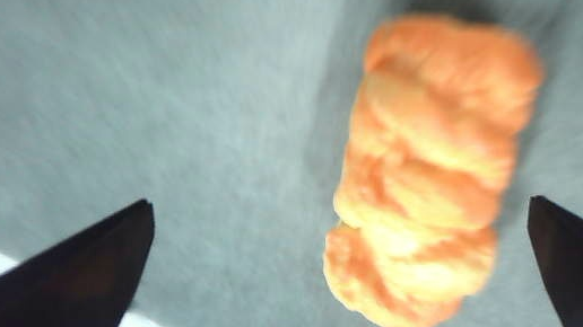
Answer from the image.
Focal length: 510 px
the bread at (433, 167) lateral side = right
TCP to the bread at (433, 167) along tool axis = 3.2 cm
